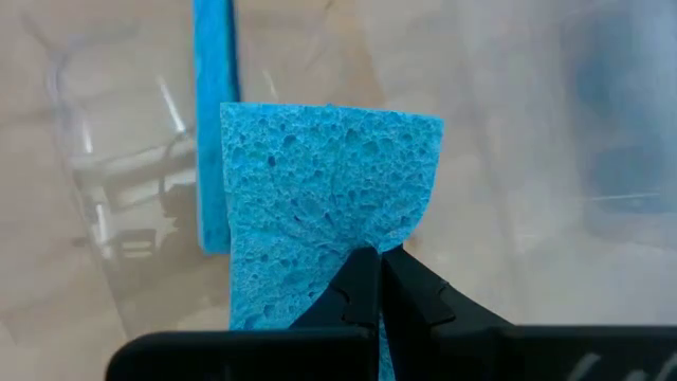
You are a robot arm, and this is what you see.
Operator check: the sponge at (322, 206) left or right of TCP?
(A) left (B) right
(A) left
